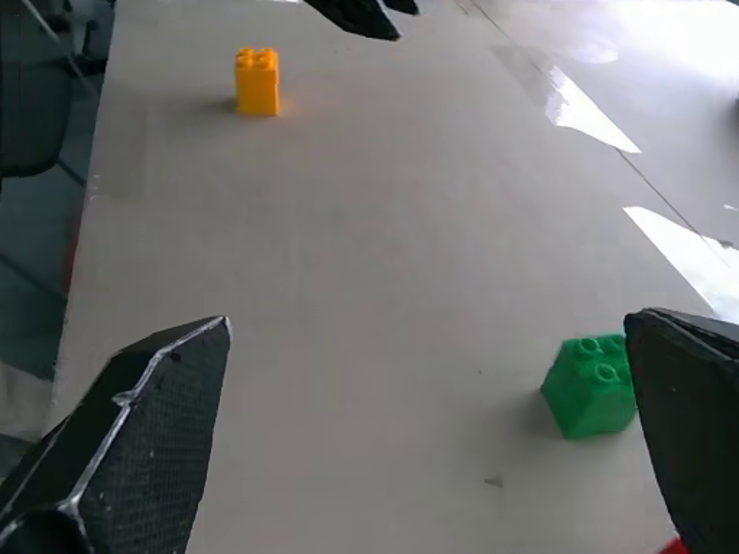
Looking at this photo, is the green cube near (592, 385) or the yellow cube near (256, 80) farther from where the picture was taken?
the yellow cube
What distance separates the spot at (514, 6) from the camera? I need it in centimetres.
around 66.3cm
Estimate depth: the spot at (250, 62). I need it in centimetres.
around 41.7cm
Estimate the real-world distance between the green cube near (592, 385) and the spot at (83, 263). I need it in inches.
around 10.5in
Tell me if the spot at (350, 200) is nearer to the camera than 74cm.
yep
